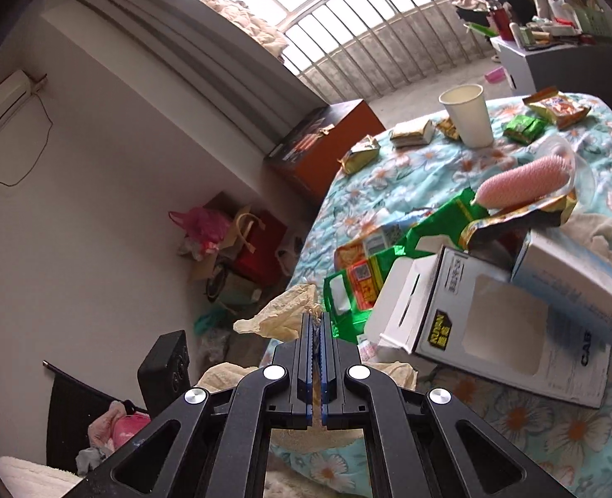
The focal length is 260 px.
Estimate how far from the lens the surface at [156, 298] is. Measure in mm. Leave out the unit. 1355
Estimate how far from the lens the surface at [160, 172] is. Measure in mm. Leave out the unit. 1273
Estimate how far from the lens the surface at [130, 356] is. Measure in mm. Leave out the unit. 1159
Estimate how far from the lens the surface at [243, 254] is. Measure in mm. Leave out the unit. 1293
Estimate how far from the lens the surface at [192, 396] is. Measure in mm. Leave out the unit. 65
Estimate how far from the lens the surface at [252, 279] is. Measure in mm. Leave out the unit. 1385
